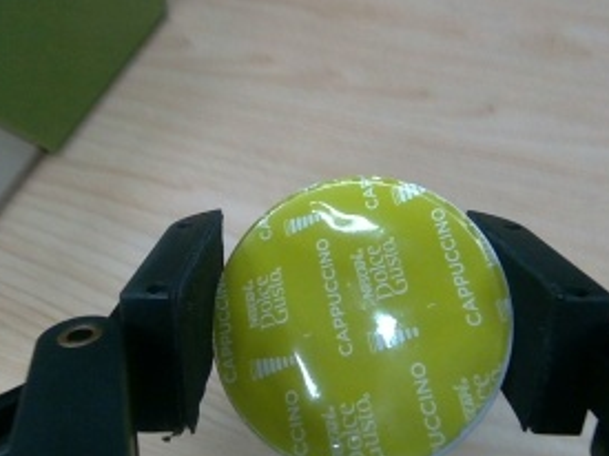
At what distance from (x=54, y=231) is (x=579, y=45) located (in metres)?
0.285

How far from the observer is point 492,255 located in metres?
0.082

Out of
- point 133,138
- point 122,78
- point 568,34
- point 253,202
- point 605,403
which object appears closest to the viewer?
point 605,403

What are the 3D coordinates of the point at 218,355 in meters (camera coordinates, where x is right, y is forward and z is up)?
(-0.016, 0.087, -0.023)

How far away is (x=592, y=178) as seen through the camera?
0.215 metres

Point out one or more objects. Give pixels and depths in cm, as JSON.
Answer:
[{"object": "yellow-green coffee capsule", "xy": [364, 328], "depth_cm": 8.0}]

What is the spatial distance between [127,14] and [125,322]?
22.1 centimetres

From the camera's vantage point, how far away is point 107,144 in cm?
22.4

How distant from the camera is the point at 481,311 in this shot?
0.257 ft

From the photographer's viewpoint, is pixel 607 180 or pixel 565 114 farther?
pixel 565 114

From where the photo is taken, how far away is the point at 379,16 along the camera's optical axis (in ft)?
0.927

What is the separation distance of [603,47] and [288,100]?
0.179m

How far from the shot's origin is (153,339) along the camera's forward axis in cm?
7.0

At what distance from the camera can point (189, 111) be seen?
23.6cm

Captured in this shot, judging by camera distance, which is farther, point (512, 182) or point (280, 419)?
point (512, 182)

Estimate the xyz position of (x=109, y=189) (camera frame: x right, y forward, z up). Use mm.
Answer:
(-85, 208, 17)

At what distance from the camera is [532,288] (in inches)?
2.94

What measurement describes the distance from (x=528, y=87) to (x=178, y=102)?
17.9 cm
